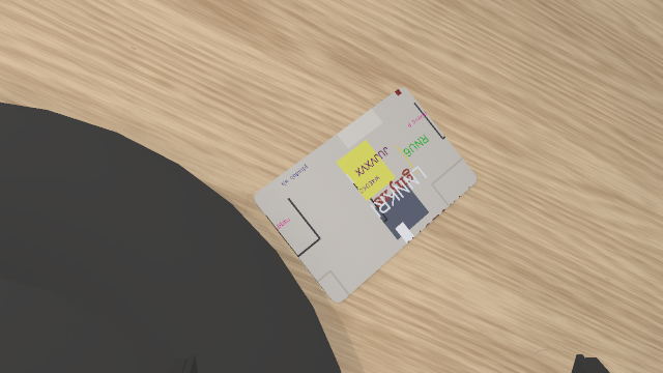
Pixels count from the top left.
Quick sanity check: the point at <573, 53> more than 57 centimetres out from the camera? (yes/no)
no
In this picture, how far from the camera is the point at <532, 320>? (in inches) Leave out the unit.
8.6
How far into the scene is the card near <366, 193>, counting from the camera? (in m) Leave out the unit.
0.212
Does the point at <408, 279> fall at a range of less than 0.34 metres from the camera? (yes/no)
yes
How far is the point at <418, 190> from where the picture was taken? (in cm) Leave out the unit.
21.9
